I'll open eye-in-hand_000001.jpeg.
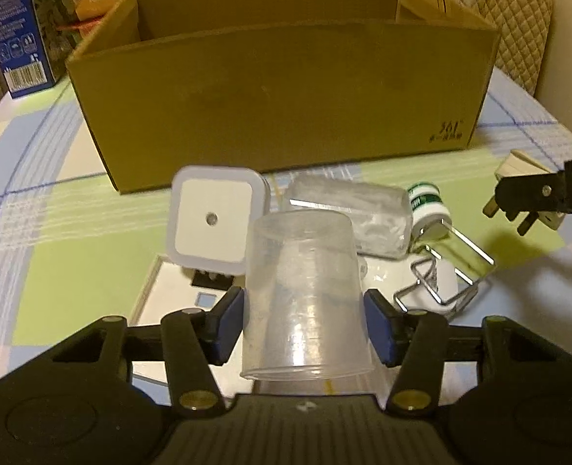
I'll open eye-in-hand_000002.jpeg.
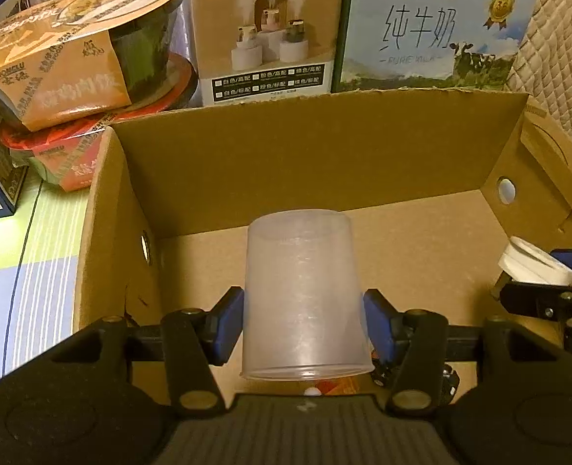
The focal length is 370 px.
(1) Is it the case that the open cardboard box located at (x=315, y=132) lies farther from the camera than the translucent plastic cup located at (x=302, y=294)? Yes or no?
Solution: Yes
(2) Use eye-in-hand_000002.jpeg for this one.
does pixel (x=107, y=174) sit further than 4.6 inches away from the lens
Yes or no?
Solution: Yes
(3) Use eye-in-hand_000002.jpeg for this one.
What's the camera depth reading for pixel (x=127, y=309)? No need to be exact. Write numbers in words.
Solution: Seven inches
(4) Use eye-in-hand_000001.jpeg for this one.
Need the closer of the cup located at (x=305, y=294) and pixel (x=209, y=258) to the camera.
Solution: The cup located at (x=305, y=294)
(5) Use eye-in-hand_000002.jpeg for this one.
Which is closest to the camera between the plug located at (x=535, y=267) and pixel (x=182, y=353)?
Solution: Pixel (x=182, y=353)
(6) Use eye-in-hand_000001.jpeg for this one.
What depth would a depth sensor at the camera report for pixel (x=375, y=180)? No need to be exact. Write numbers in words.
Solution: Twelve inches
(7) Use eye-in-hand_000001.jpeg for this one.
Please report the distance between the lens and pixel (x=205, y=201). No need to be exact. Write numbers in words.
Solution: Nine inches
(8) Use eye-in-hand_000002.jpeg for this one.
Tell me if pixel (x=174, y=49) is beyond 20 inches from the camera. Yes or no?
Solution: No
